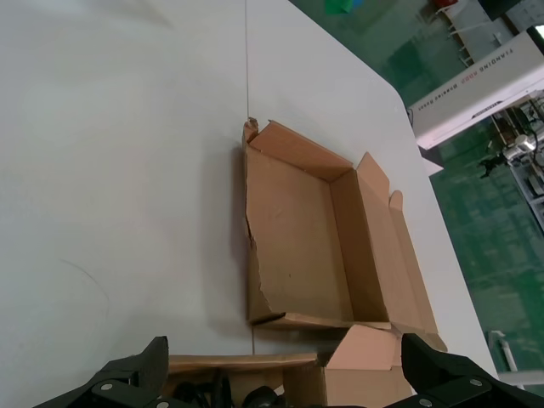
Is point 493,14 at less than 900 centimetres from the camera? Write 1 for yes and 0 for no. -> 1
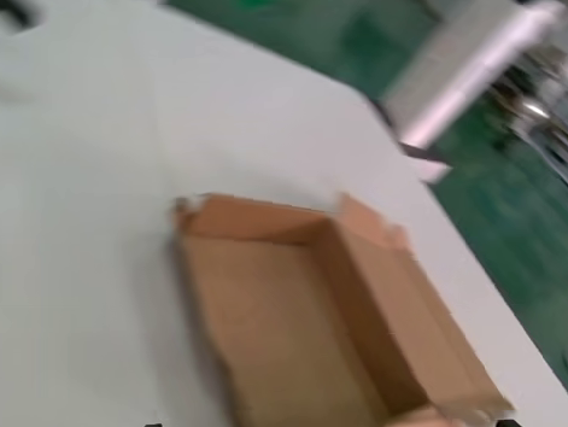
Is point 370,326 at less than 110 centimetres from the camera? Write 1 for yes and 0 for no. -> 1
